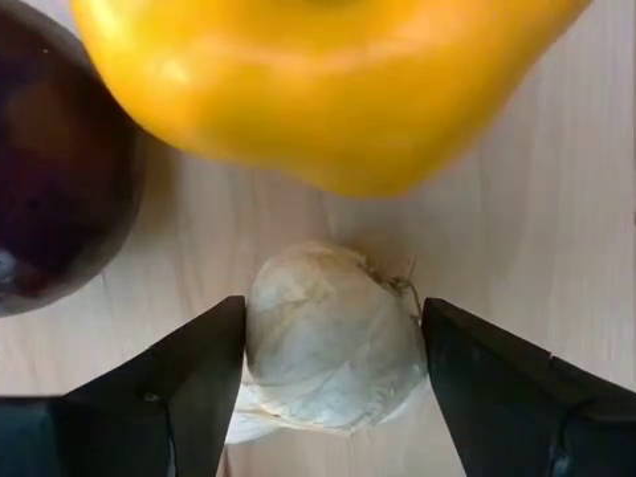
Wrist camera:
1. Guess how far the spot at (x=9, y=294) is from the lens. [inches] Format: JSON
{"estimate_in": 3.0}
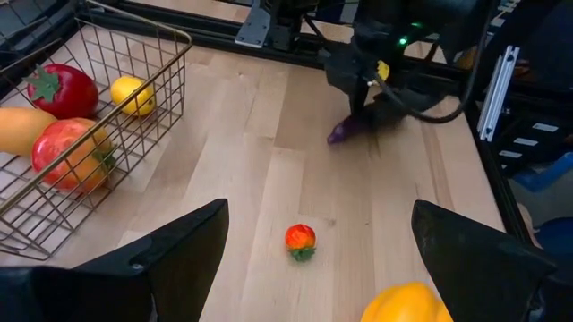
2. Guess how far the spot at (x=91, y=250) is from the lens. [inches] Format: JSON
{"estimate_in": 11.8}
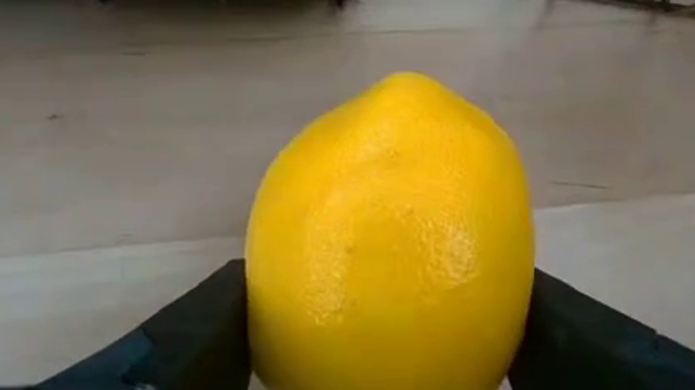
3. Guess how far the spot at (x=461, y=323) is from the lens. [inches] Format: JSON
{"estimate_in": 3.1}
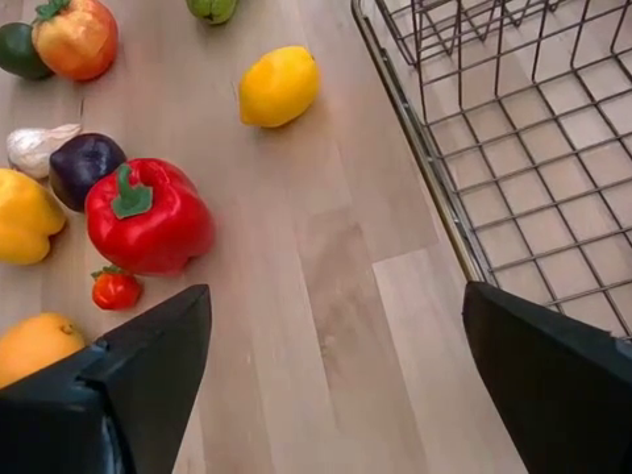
4. Guess how far the spot at (x=364, y=140) is from the lens. [inches] Format: JSON
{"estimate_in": 13.0}
